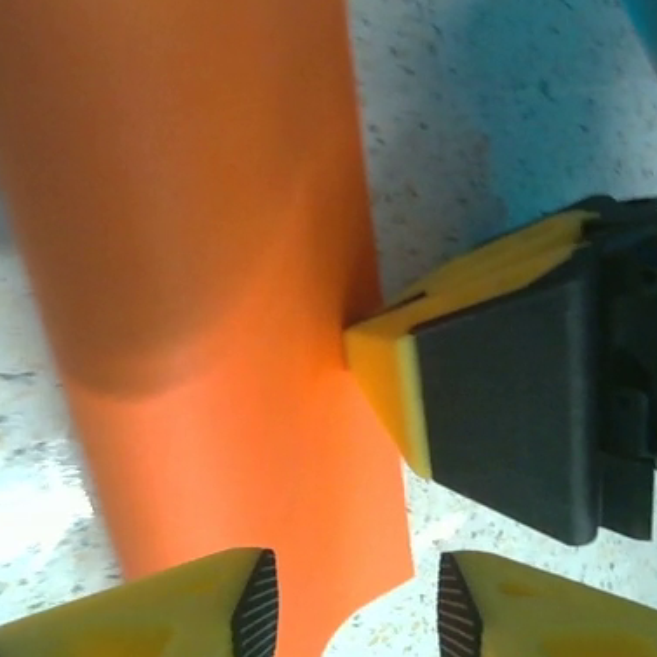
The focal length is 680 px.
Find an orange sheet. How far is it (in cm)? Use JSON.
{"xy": [157, 56], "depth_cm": 12.5}
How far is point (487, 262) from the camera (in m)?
0.159
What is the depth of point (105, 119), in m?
0.123
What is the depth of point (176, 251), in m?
0.138
